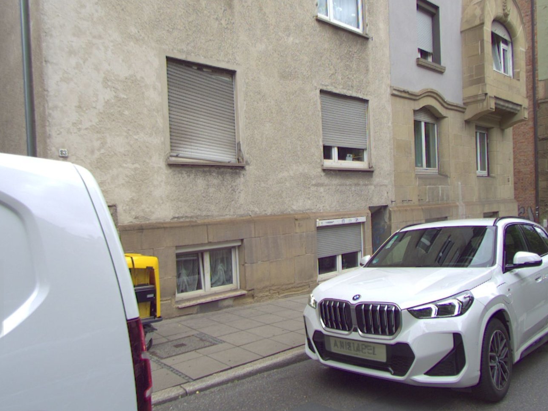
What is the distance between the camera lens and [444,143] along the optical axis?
13756mm

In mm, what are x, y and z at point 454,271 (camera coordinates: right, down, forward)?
(1759, 617, 4275)

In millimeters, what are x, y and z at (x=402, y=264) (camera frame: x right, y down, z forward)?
(1440, 636, 4883)

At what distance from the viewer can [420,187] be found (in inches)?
487

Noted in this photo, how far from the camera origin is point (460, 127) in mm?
14274

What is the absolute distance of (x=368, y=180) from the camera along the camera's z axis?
1063cm

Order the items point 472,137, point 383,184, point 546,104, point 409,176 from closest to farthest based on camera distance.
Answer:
point 383,184 → point 409,176 → point 472,137 → point 546,104

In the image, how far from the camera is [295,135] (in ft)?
29.1

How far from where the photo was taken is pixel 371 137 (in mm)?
10840

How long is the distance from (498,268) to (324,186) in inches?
213

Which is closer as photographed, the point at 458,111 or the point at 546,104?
the point at 458,111

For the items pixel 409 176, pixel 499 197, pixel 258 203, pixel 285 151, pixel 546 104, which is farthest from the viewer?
pixel 546 104

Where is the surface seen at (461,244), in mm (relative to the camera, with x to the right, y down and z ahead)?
(2794, 557, 6556)

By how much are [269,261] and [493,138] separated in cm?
1217

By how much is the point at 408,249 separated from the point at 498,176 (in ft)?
39.8

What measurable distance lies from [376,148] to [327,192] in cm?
224

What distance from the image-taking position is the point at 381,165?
36.2 ft

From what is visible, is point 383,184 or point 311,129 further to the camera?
point 383,184

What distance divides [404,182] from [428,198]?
4.40ft

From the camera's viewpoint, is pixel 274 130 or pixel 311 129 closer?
pixel 274 130

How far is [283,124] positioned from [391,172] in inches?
157

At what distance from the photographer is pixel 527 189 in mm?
21923

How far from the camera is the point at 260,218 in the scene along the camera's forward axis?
317 inches
